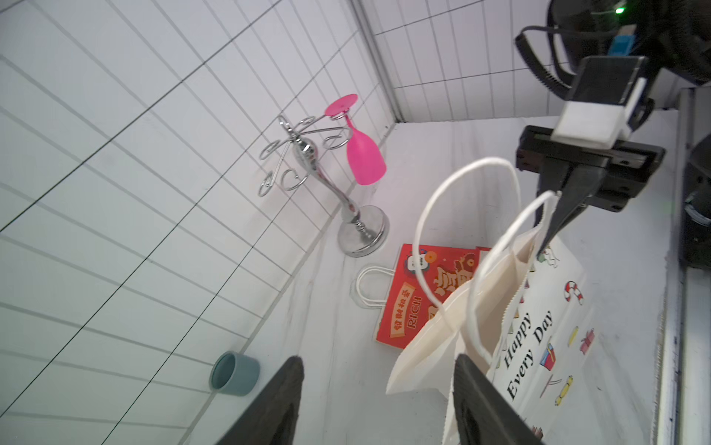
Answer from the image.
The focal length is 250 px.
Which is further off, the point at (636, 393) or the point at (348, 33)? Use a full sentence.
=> Of the point at (636, 393) and the point at (348, 33), the one farther from the camera is the point at (348, 33).
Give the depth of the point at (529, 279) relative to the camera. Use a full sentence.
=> Judging by eye, the point at (529, 279) is 0.207 m from the camera.
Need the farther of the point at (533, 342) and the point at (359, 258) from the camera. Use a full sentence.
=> Between the point at (533, 342) and the point at (359, 258), the one lying at greater depth is the point at (359, 258).
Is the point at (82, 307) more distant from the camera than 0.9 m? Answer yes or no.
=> no
